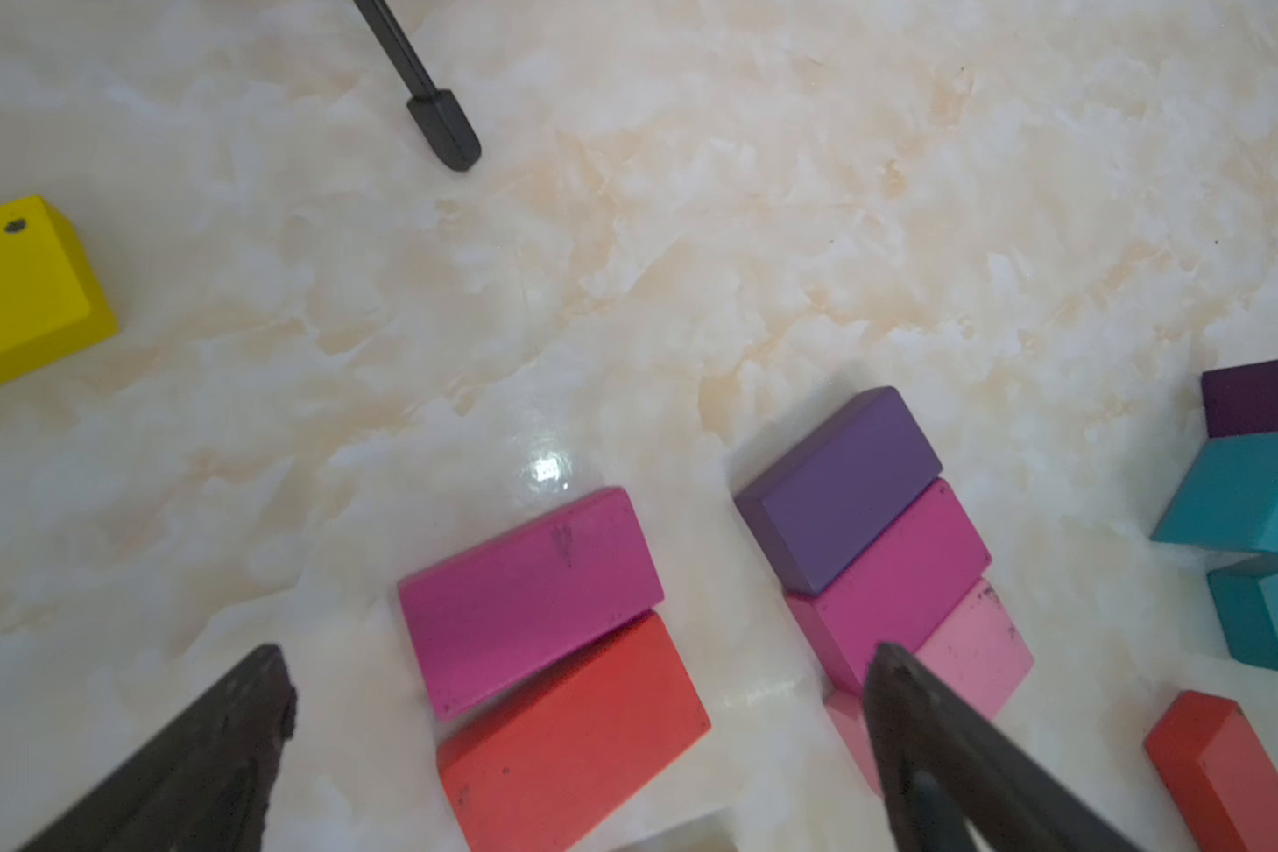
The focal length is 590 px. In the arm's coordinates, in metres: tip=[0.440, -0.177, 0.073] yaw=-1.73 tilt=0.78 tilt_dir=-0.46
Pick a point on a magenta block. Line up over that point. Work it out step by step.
Magenta block: pixel (528, 595)
Going straight down, the gripper lands at: (525, 630)
Gap right in the picture ≈ 0.001 m
Gap up in the picture ≈ 0.007 m
Picture right, in the arm's axes = (cos(yaw), sin(yaw)) = (cos(-1.73), sin(-1.73)) = (-0.159, -0.987)
Picture up, in the arm's axes = (-sin(yaw), cos(yaw)) = (0.987, -0.159)
Move = gap right × picture right + gap up × picture up = 0.001 × (-0.159, -0.987) + 0.007 × (0.987, -0.159) = (0.007, -0.002) m
Target = tip + move = (0.440, -0.177) + (0.007, -0.002) = (0.447, -0.179) m
Distance to move = √(0.007² + (-0.002)²) = 0.007 m
Lined up already (within 0.02 m)? 0.007 < 0.02, so yes
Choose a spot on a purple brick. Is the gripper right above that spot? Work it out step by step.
Purple brick: pixel (831, 494)
Going straight down, the gripper lands at: (525, 630)
Gap right in the picture ≈ 0.087 m
Gap up in the picture ≈ 0.030 m
Picture right, in the arm's axes = (cos(yaw), sin(yaw)) = (cos(-1.73), sin(-1.73)) = (-0.159, -0.987)
Picture up, in the arm's axes = (-sin(yaw), cos(yaw)) = (0.987, -0.159)
Move = gap right × picture right + gap up × picture up = 0.087 × (-0.159, -0.987) + 0.030 × (0.987, -0.159) = (0.016, -0.091) m
Target = tip + move = (0.440, -0.177) + (0.016, -0.091) = (0.456, -0.268) m
Distance to move = √(0.016² + (-0.091)²) = 0.092 m
Lined up (within 0.02 m)? 0.092 ≥ 0.02, so no
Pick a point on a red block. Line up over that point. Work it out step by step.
Red block: pixel (1205, 749)
Going straight down, the gripper lands at: (525, 630)
Gap right in the picture ≈ 0.216 m
Gap up in the picture ≈ -0.042 m
Picture right, in the arm's axes = (cos(yaw), sin(yaw)) = (cos(-1.73), sin(-1.73)) = (-0.159, -0.987)
Picture up, in the arm's axes = (-sin(yaw), cos(yaw)) = (0.987, -0.159)
Move = gap right × picture right + gap up × picture up = 0.216 × (-0.159, -0.987) + (-0.042) × (0.987, -0.159) = (-0.076, -0.207) m
Target = tip + move = (0.440, -0.177) + (-0.076, -0.207) = (0.364, -0.384) m
Distance to move = √((-0.076)² + (-0.207)²) = 0.221 m
Lined up already (within 0.02 m)? 0.221 ≥ 0.02, so no
